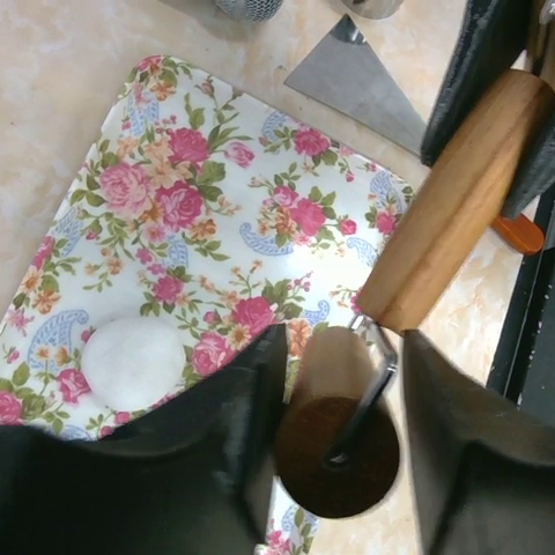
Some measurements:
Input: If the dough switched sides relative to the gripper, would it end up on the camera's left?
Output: no
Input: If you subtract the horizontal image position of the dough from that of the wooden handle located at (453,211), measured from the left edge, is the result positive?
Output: yes
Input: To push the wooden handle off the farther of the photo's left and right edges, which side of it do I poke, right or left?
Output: right
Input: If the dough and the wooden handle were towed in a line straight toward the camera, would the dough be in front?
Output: no
